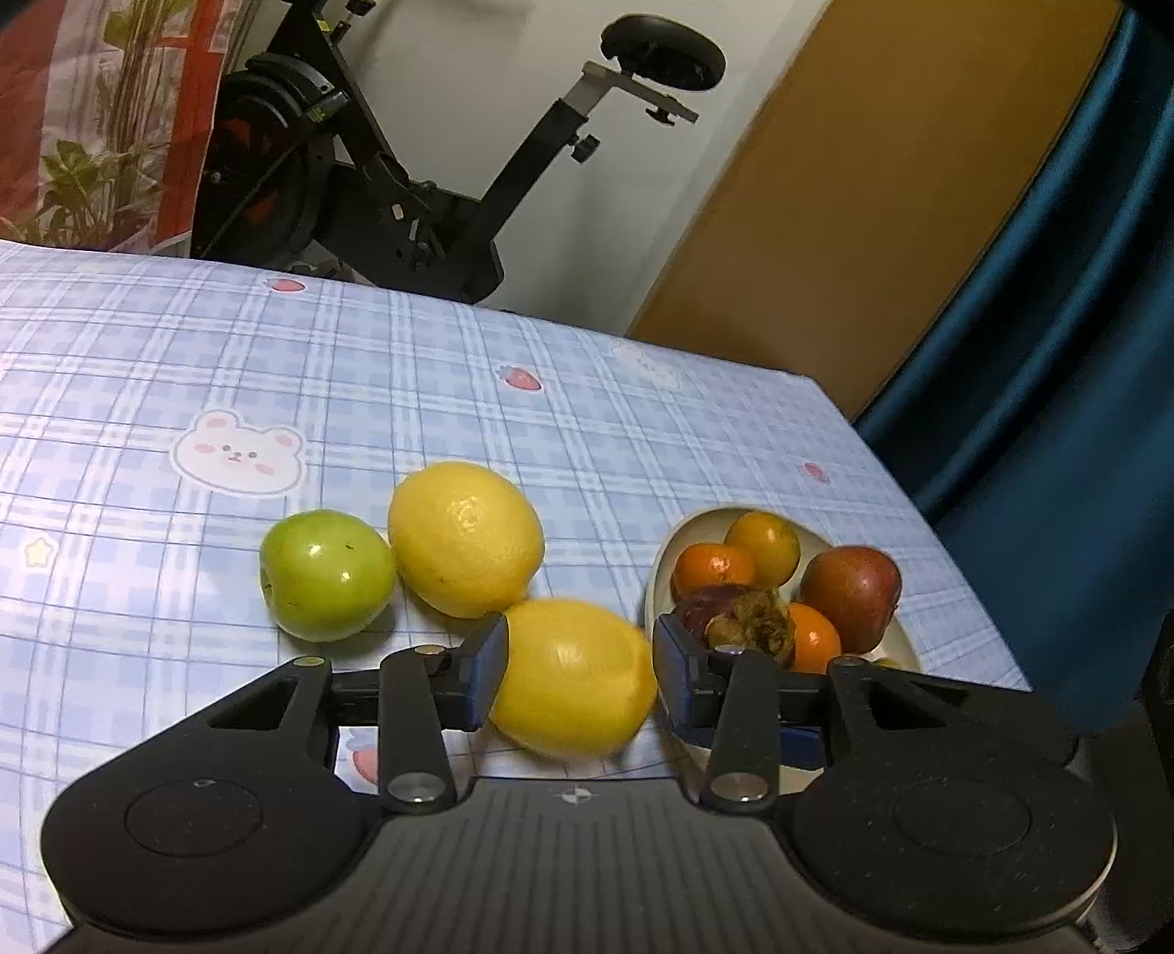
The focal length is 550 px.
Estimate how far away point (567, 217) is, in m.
1.14
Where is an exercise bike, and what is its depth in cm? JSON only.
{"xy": [275, 190], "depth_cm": 85.4}
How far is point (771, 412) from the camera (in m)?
0.49
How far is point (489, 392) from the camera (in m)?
0.33
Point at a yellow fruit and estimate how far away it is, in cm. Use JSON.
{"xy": [462, 531], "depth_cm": 18.2}
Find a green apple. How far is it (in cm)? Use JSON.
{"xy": [328, 571], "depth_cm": 15.6}
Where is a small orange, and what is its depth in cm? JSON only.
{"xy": [703, 564], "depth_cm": 24.7}
